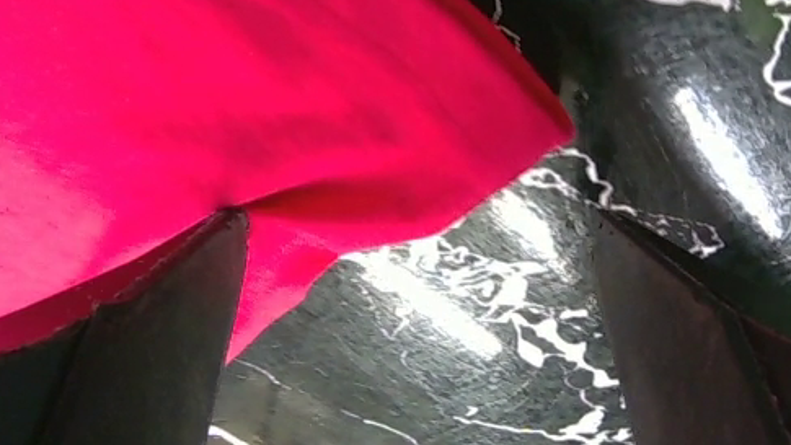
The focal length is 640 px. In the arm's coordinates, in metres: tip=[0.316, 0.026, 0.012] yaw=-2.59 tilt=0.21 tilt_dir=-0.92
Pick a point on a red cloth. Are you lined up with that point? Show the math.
Red cloth: at (152, 30)
Spot straight below the gripper: (414, 225)
Offset right in the picture ~ -0.049 m
Offset up in the picture ~ 0.050 m
Picture right, in the arm's axes = (cos(yaw), sin(yaw)) = (cos(-2.59), sin(-2.59)) = (-0.852, -0.524)
Picture up, in the arm's axes = (-sin(yaw), cos(yaw)) = (0.524, -0.852)
Move = offset right * picture right + offset up * picture up = -0.049 * (-0.852, -0.524) + 0.050 * (0.524, -0.852) = (0.068, -0.017) m
Target = tip + move = (0.316, 0.026) + (0.068, -0.017) = (0.384, 0.009) m
Distance to move = sqrt(0.068**2 + (-0.017)**2) = 0.070 m
Lined up (within 0.02 m)? 0.070 >= 0.02, so no
